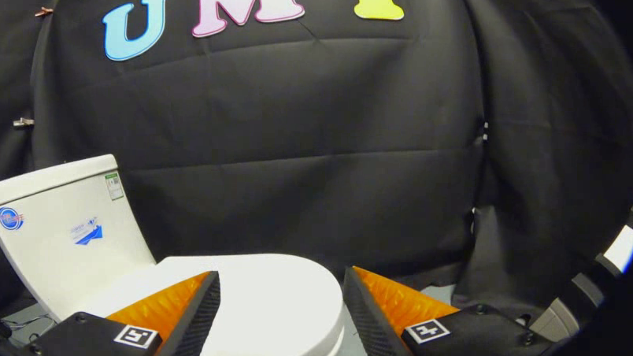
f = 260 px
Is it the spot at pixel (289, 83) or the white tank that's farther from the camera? spot at pixel (289, 83)
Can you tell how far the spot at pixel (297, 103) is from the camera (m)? 0.695
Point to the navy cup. Navy cup not found
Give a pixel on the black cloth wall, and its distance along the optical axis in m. (282, 147), 0.726 m
